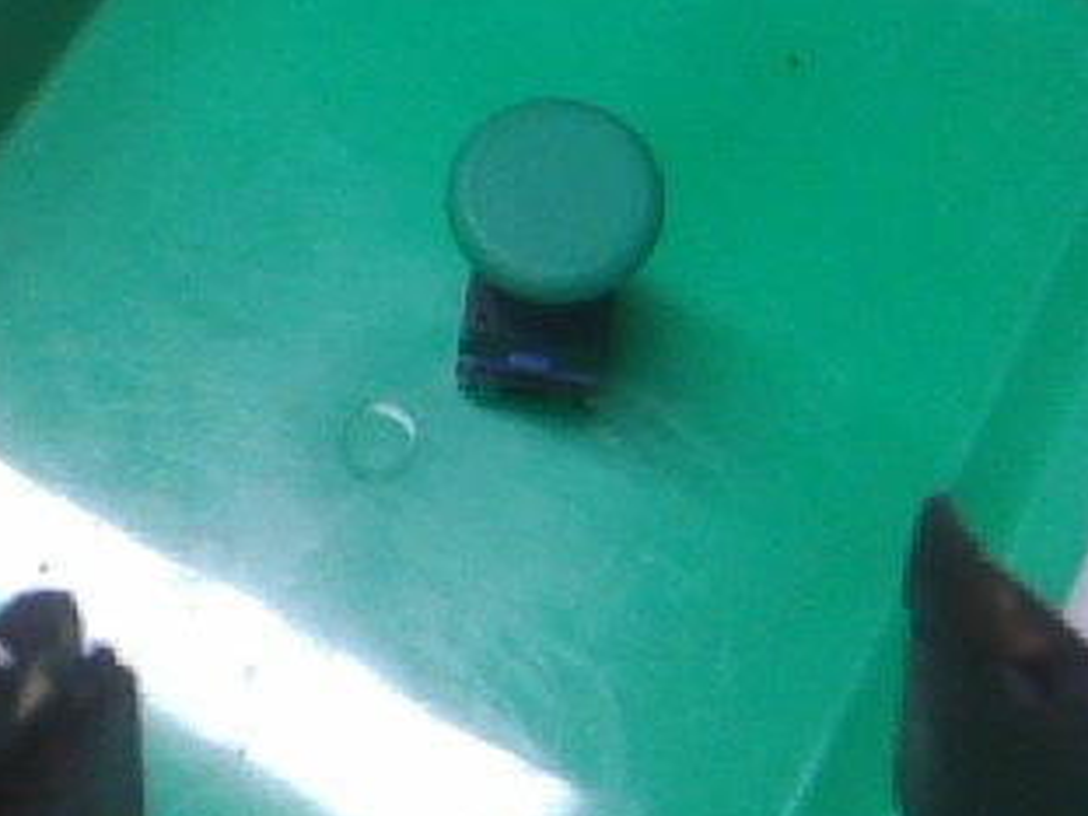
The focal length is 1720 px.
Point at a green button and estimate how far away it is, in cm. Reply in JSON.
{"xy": [550, 187], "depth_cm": 29.5}
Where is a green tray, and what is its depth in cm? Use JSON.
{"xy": [85, 306], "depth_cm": 36.3}
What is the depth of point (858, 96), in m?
0.387
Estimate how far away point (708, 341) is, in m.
0.364
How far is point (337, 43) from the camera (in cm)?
38.9
